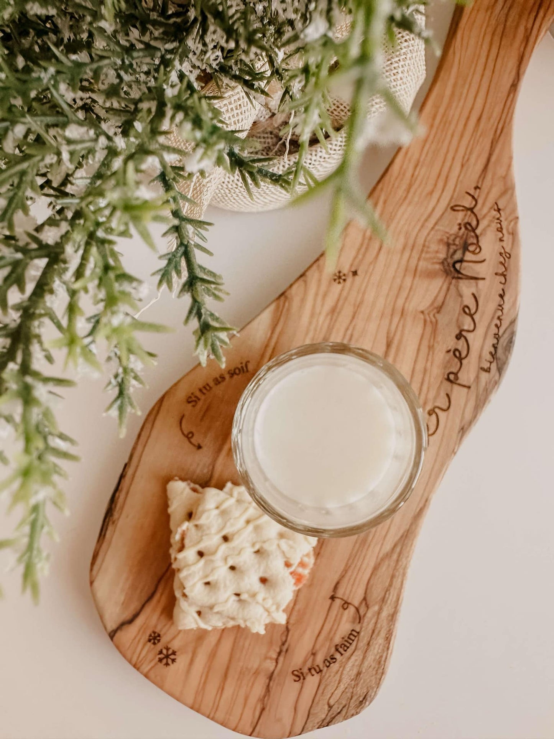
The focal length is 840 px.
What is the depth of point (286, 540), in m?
0.357
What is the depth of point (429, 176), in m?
0.366
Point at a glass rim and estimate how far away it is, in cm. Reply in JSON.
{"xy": [413, 414], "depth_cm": 34.7}
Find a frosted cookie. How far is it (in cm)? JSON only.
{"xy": [232, 559], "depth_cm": 35.5}
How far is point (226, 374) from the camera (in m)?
0.367
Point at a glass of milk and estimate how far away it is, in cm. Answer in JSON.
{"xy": [329, 439], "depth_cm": 34.6}
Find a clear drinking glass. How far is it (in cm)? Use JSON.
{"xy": [390, 478], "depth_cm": 34.9}
